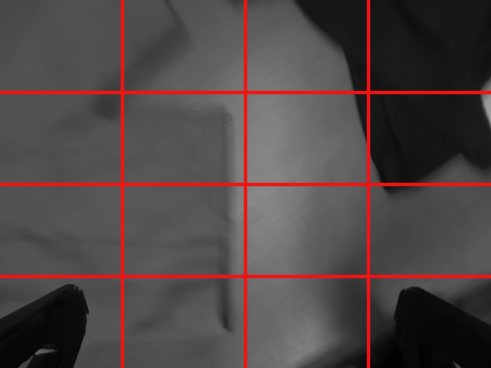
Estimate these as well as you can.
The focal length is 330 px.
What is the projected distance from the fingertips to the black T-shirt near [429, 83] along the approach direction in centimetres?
29.3 cm
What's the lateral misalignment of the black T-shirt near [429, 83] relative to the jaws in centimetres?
19.9 cm right
